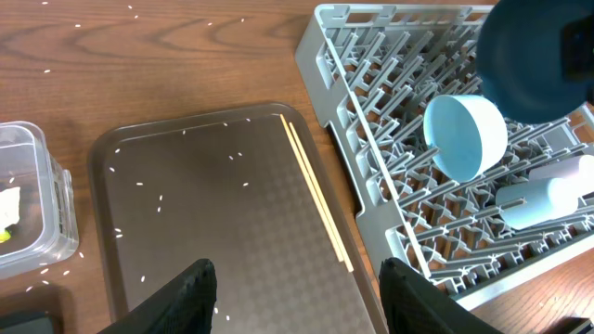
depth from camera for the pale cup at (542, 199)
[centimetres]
Depth: 44.7 cm.
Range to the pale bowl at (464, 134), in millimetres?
369 mm, roughly.
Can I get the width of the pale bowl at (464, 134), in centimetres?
Looks like 10.1 cm.
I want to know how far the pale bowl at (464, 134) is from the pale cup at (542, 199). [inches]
Approximately 7.9 in.
